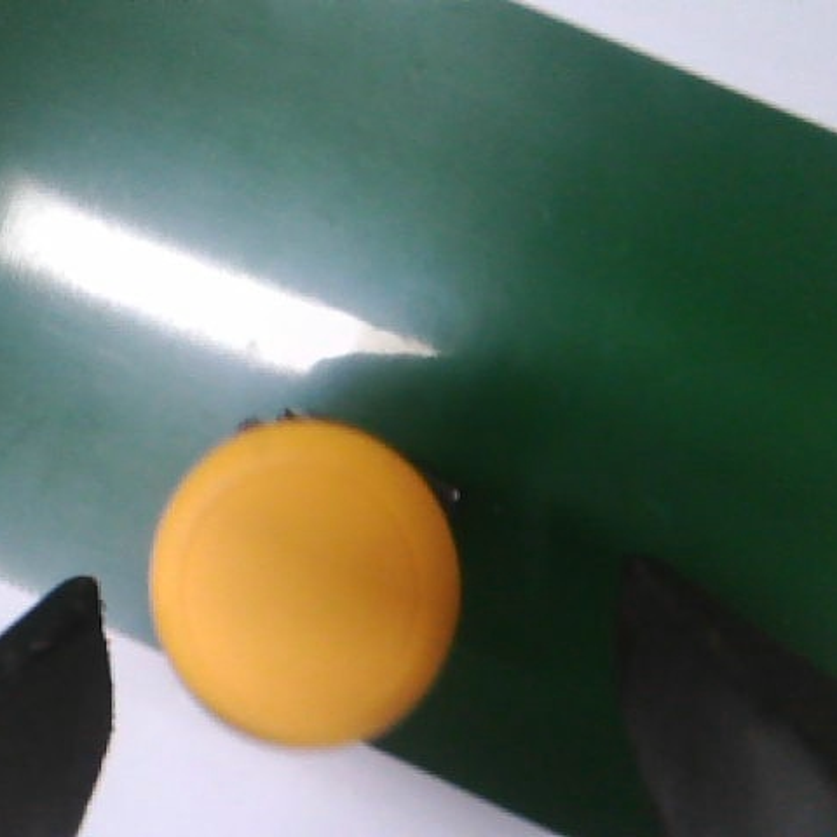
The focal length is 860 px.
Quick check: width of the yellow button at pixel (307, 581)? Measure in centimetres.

Close to 4.4 cm.

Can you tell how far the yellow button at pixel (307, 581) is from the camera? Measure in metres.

About 0.116 m.

